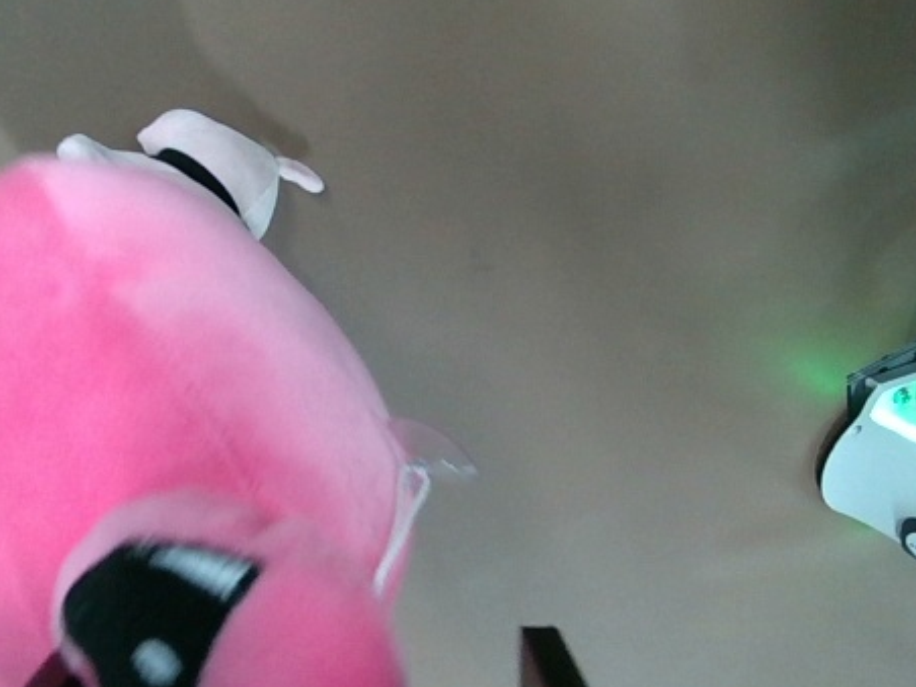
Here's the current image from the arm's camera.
Operator: In the picture from the camera on the wrist, what's the up/down difference between the pink toy and the gripper's direction line?
Robot: That's 41 mm up, gripper frame.
Operator: Does the pink toy lie left or right of the jaws?
Robot: I'm going with left.
